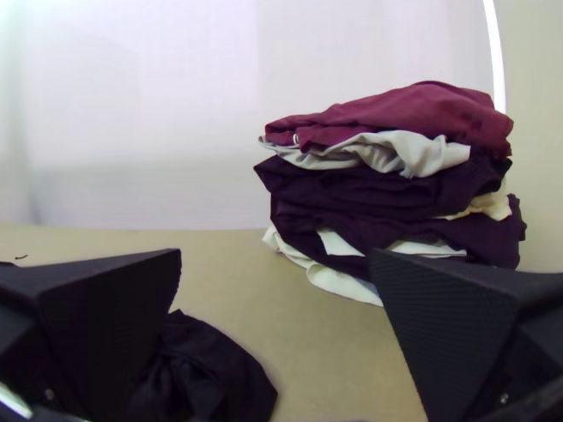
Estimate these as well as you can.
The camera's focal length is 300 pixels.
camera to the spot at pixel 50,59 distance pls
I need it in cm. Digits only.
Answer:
54.7
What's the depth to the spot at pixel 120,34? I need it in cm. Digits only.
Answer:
53.9
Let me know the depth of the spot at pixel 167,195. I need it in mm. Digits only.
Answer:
661
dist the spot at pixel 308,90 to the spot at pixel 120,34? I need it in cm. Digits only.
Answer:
48.1
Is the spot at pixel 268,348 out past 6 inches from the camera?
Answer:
Yes
